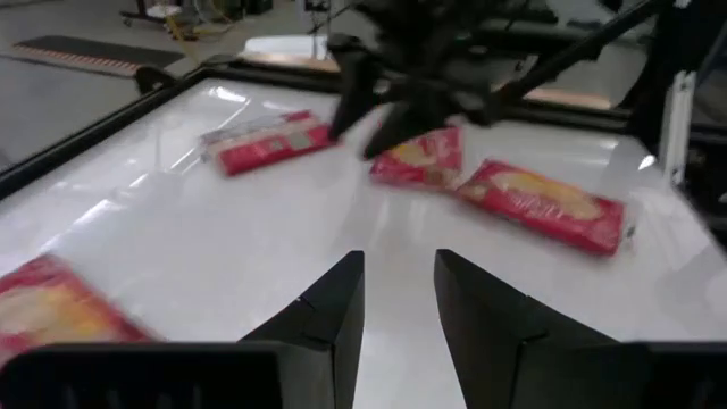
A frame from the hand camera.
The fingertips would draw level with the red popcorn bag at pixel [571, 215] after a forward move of 0.250 meters.
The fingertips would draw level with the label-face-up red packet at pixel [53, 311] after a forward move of 0.121 meters.
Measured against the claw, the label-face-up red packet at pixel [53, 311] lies left.
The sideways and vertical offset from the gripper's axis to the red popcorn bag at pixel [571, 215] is 0.197 meters to the right and 0.078 meters down.
